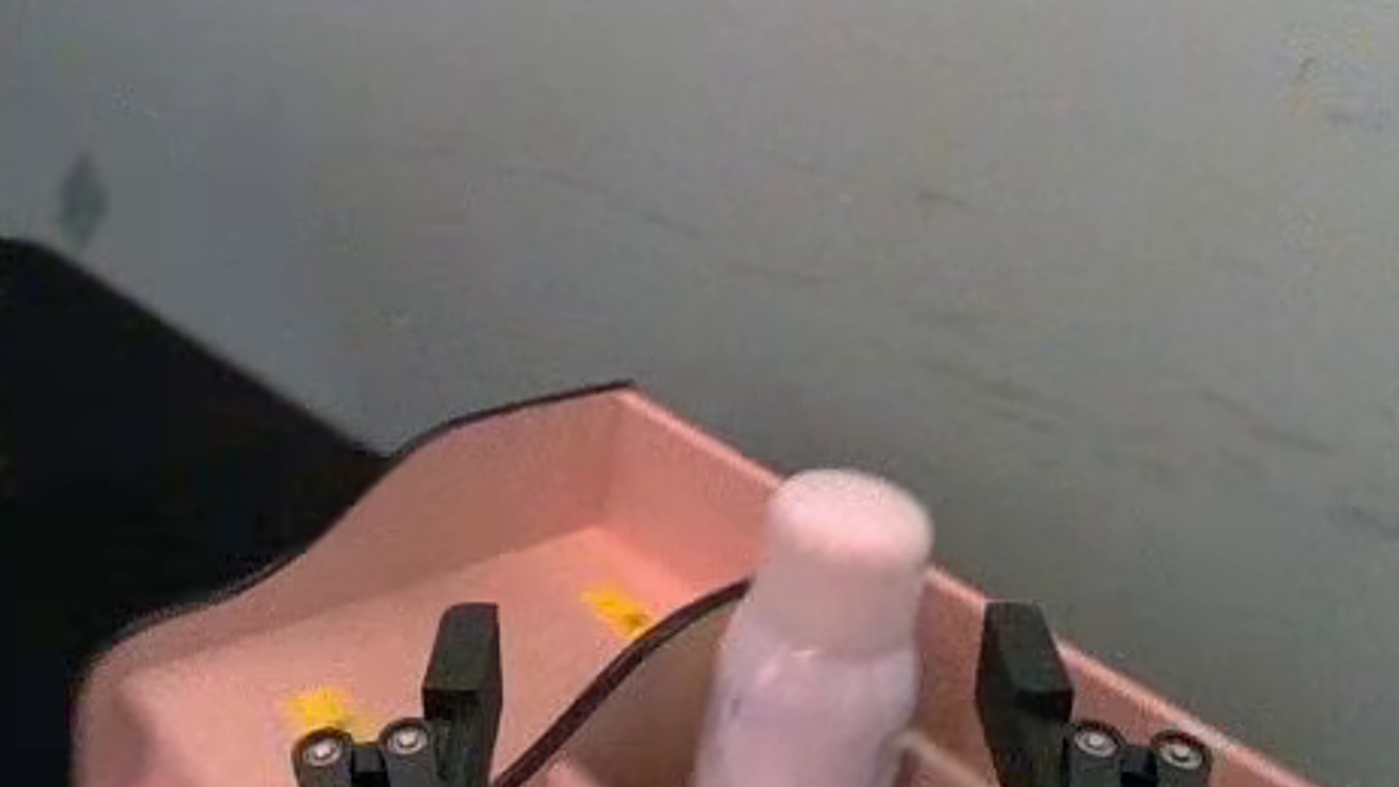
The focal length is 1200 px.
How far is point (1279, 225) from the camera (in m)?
0.351
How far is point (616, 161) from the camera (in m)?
0.509
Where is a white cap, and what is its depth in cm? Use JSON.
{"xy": [837, 582], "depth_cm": 24.2}
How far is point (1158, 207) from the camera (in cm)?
37.2
